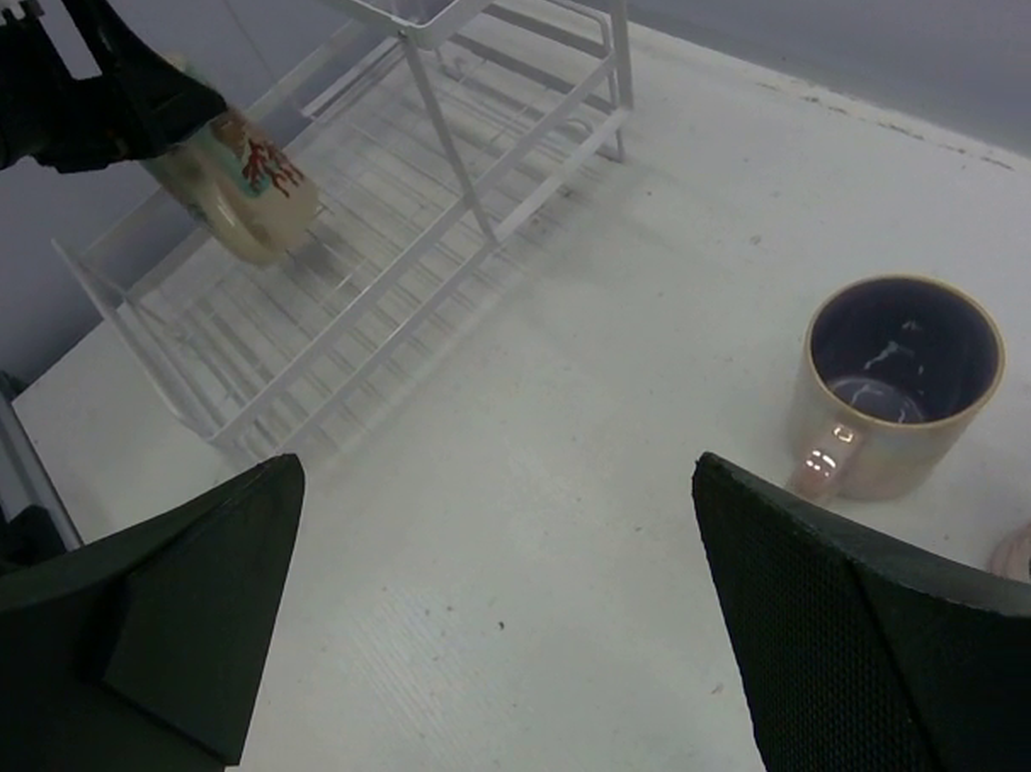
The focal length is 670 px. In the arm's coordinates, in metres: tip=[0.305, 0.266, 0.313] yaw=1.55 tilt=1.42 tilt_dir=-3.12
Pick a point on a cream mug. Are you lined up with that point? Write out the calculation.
Cream mug: pixel (904, 354)
Spot straight below the gripper: (636, 649)
Offset right in the picture ≈ 0.170 m
Offset up in the picture ≈ 0.139 m
Picture right, in the arm's axes = (cos(yaw), sin(yaw)) = (cos(1.55), sin(1.55)) = (0.021, 1.000)
Picture up, in the arm's axes = (-sin(yaw), cos(yaw)) = (-1.000, 0.021)
Move = offset right × picture right + offset up × picture up = 0.170 × (0.021, 1.000) + 0.139 × (-1.000, 0.021) = (-0.135, 0.173) m
Target = tip + move = (0.305, 0.266) + (-0.135, 0.173) = (0.170, 0.439) m
Distance to move = √((-0.135)² + 0.173²) = 0.219 m
Lined up (within 0.02 m)? 0.219 ≥ 0.02, so no
